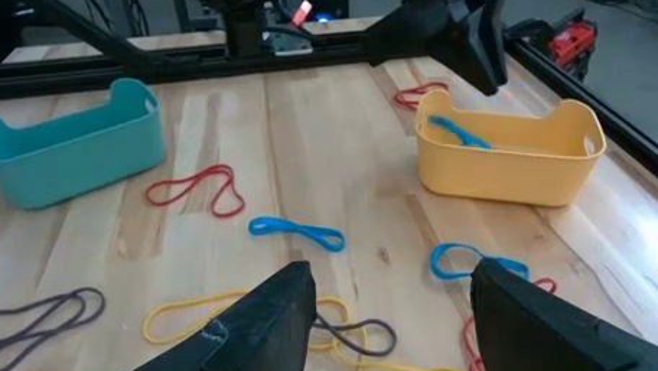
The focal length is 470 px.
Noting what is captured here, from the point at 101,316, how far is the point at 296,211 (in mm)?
168

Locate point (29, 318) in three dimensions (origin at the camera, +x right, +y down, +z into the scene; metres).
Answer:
(-0.208, 0.093, 0.333)

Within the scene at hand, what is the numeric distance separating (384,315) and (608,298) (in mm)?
160

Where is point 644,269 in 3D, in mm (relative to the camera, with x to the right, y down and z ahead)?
(237, 63, 335)

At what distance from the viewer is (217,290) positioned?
0.34 metres

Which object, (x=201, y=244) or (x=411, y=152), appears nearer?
(x=201, y=244)

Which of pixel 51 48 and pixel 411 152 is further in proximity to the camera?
pixel 51 48

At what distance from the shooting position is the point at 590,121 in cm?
40.1

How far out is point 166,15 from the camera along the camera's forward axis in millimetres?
2875

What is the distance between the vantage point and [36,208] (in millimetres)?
432

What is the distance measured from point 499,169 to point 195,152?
0.30 metres

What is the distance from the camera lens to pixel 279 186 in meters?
0.44

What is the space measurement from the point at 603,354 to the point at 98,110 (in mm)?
538

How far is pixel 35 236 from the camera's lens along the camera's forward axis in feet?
1.32

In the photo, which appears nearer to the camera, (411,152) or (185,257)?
(185,257)

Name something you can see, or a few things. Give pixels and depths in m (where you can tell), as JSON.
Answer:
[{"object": "yellow basket", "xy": [510, 158], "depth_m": 0.365}, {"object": "blue band", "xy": [458, 132]}]

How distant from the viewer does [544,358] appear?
2.82 inches

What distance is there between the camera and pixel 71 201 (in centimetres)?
43.9
